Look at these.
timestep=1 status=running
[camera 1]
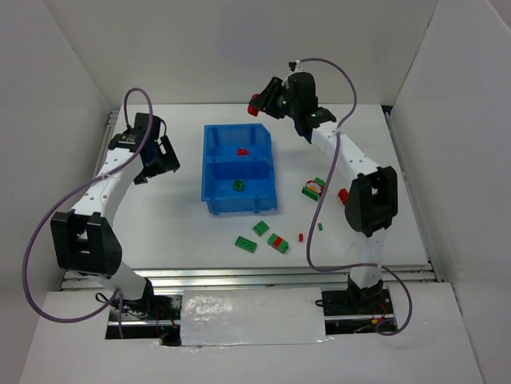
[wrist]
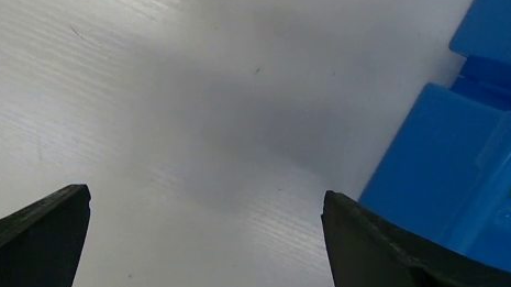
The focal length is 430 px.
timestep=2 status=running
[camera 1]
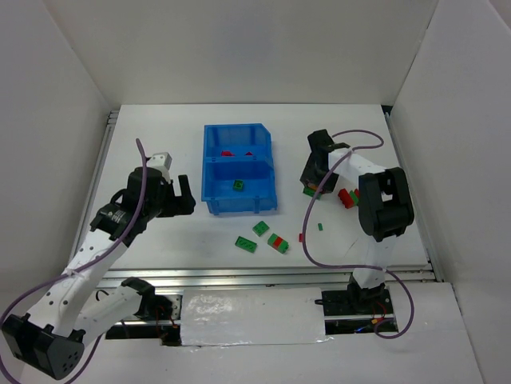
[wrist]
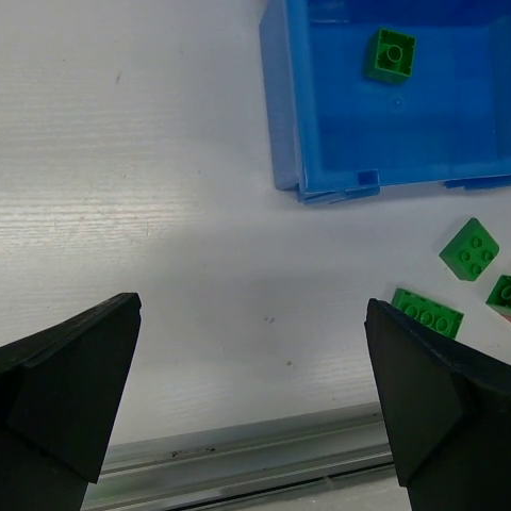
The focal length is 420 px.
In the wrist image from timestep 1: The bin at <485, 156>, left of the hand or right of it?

right

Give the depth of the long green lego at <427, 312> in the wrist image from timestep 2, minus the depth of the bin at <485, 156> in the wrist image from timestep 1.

15.4cm

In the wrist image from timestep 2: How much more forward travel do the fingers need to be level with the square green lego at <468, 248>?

approx. 15.0cm

